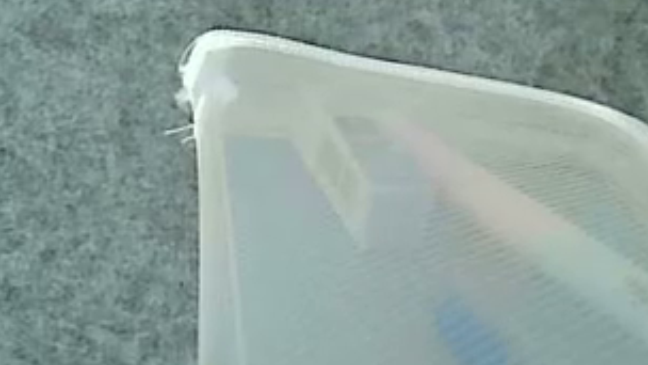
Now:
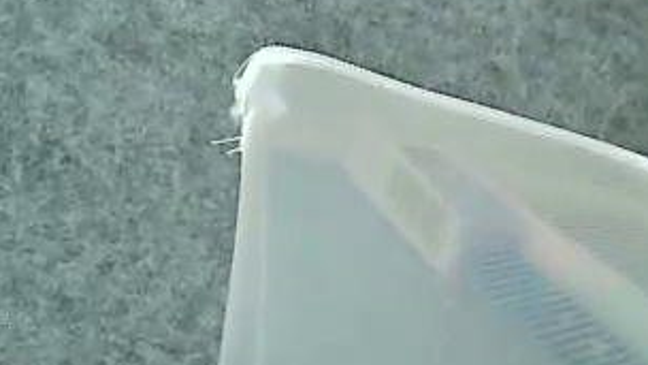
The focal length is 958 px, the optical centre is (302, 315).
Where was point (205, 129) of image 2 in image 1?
[135, 110]
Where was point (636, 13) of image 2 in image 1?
out of view
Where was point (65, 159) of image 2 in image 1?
out of view
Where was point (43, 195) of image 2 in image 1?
out of view
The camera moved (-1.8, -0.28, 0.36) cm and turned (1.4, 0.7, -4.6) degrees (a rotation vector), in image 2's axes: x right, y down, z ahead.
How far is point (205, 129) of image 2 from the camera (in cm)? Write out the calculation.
Match in image 1: (135, 110)
Lens distortion: small
With the camera's turn undone = (135, 110) rotated by (-1.4, -0.7, 4.6) degrees = (140, 121)
Parallax in x = 140 − 205 = -65 px
Pixels from centre = 140 − 302 = -162 px
Depth = (focal length × move right − pixels from centre × move ahead) / parallax = (958 × (-1.8) − (-162) × 0.36) / (-65) = (-1724.4 − (-58.32)) / (-65) = -1666.08 / (-65) = 25.6 cm
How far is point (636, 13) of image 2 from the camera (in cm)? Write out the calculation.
Match in image 1: out of view, so can't triangulate
Depth ≈ 26.6 cm
